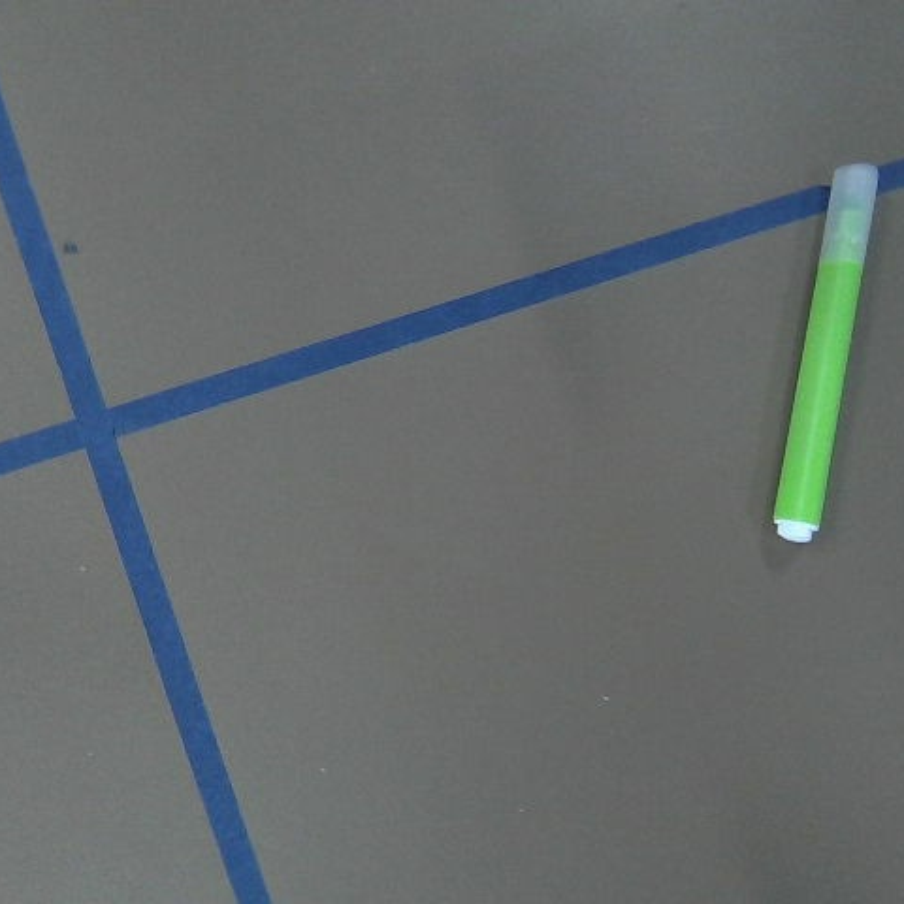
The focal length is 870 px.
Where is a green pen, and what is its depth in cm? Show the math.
Pixel: (823, 358)
Endpoints: (793, 542), (856, 164)
Span in the image = √((856 − 793)² + (542 − 164)²) = 383 px
Real span ≈ 13.6 cm
Distance = focal length × real span / span in the image = 870 × 13.6 / 383 = 30.9 cm
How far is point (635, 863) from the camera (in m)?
0.302
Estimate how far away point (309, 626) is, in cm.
29.4
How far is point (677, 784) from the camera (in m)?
0.305
